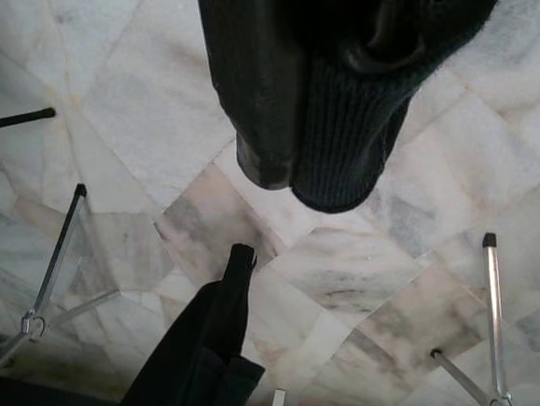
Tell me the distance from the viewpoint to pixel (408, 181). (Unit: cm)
I'd say 83.9 cm.
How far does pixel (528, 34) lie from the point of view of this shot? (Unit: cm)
About 65.5 cm.
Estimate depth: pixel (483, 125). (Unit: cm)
Roughly 74.4 cm from the viewpoint.
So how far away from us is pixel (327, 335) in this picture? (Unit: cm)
The depth is 117.5 cm.
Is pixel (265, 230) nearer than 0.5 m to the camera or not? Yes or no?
no
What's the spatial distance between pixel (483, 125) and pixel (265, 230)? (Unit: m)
I get 0.553 m.
